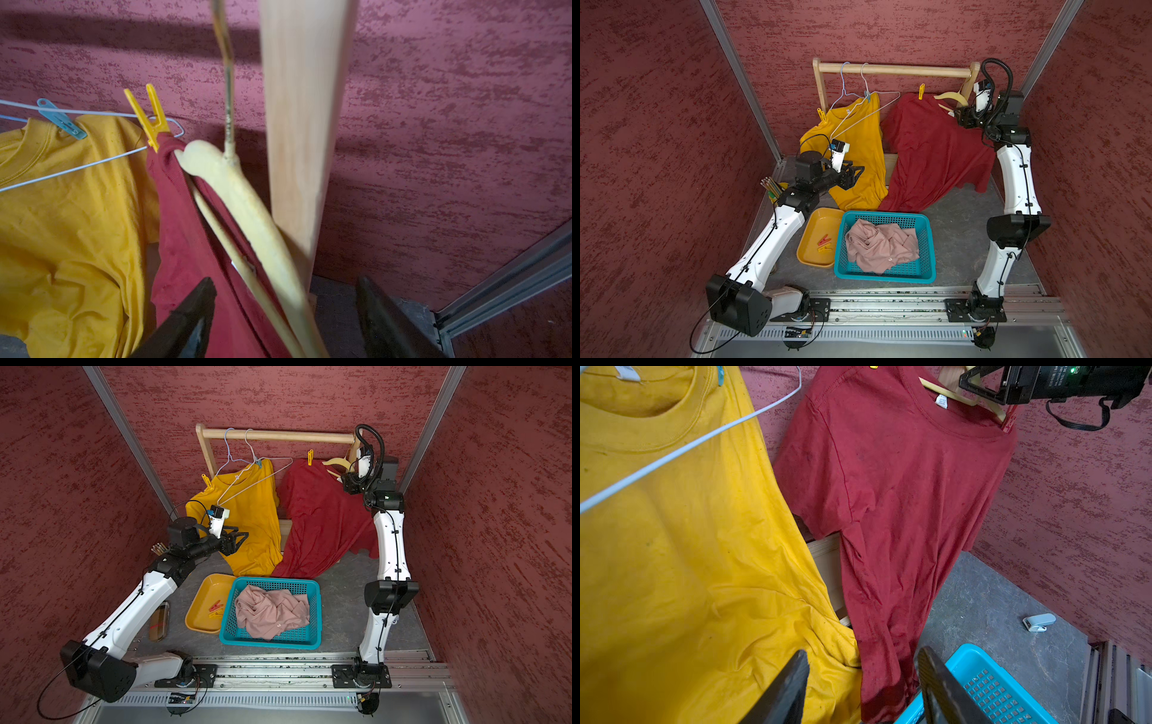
### For this image, determine the depth of the spot at x=1082, y=505. Use m.
Around 0.532 m

### Is the spot at x=903, y=604 nearer the camera than the small red-pink plastic clothespin at x=1010, y=421 is? Write 1 for yes and 0 for no.
0

### Please estimate how far the spot at x=903, y=604 lies from the small red-pink plastic clothespin at x=1010, y=421. Use m.
Around 0.415 m

### Say the depth of the spot at x=945, y=382. Use m.
Around 0.363 m

### How far does the camera sit from the spot at x=711, y=637 in m?
Around 0.265 m

### farther from camera: the spot at x=974, y=631 or the spot at x=873, y=408?
The spot at x=974, y=631

### Any idea how far the spot at x=974, y=631 is from the spot at x=873, y=408 in m?
Around 0.531 m

